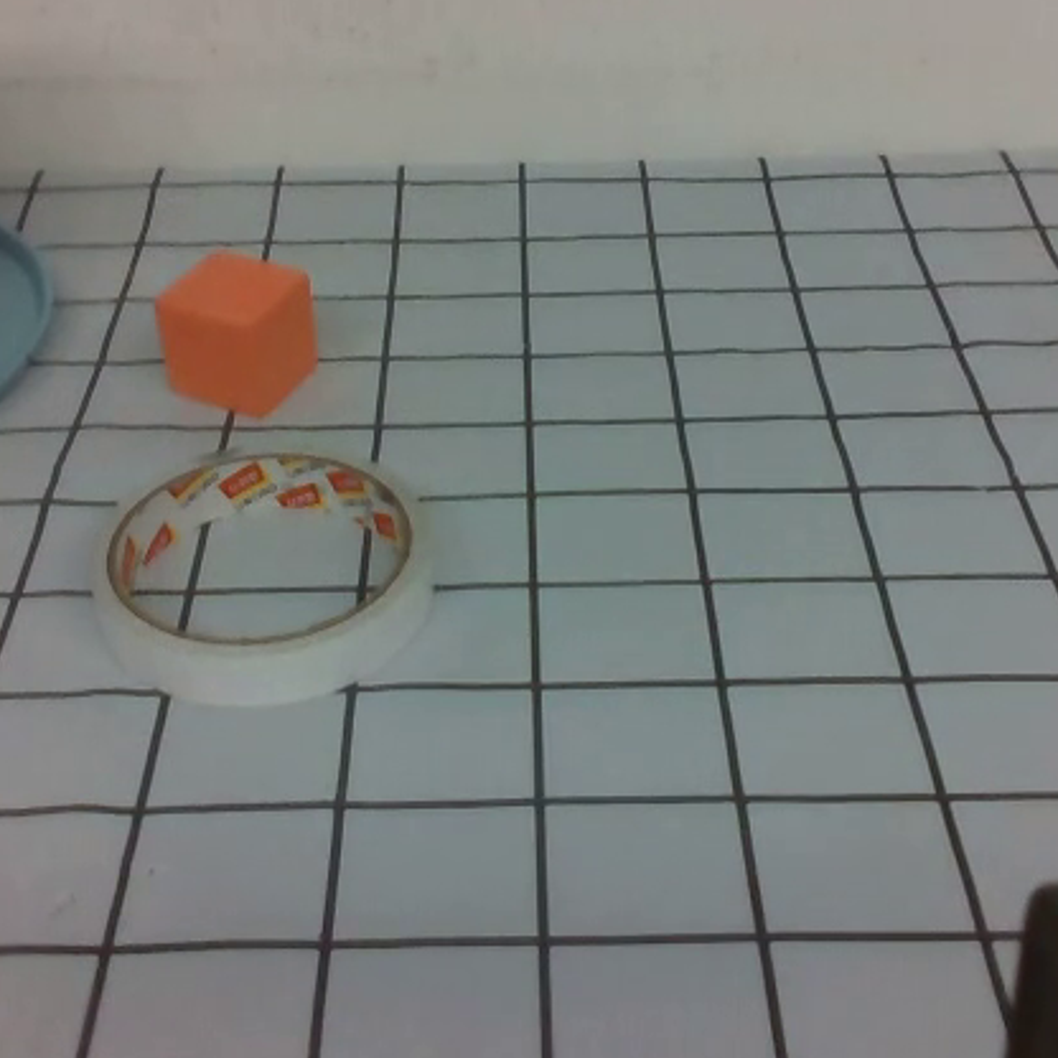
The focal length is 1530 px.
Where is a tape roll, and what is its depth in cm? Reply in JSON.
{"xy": [326, 657], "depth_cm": 40.3}
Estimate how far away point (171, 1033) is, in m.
0.33
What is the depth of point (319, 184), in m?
0.63
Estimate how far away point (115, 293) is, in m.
0.56
